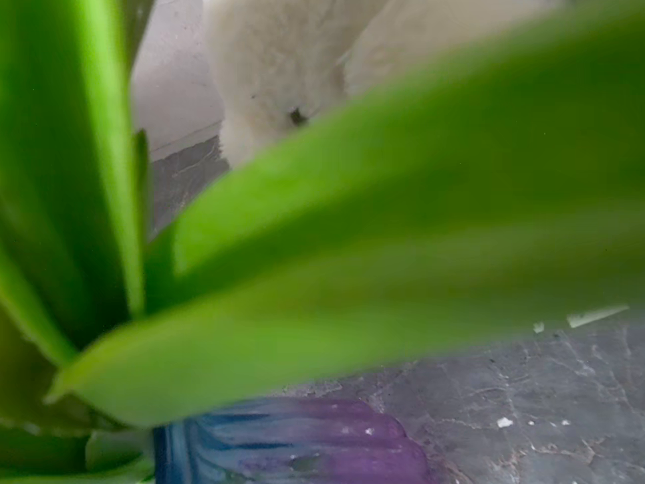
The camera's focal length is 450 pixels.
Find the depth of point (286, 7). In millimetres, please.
Estimated at 146 millimetres.
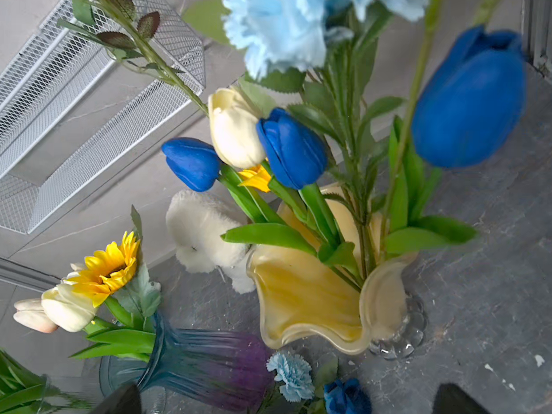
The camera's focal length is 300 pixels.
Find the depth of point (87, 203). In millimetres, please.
Estimated at 664 millimetres.
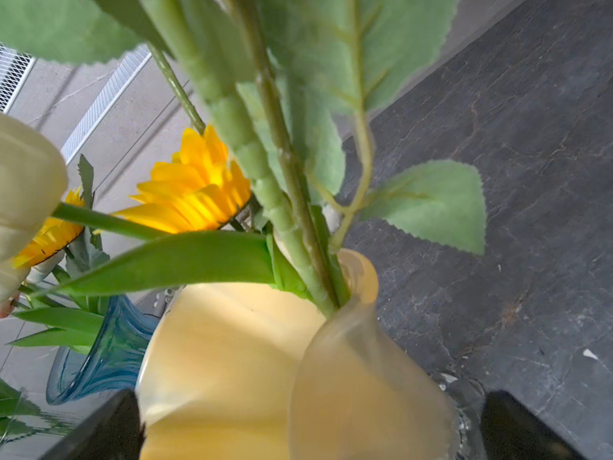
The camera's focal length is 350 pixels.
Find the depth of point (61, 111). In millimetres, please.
Estimated at 543 millimetres.
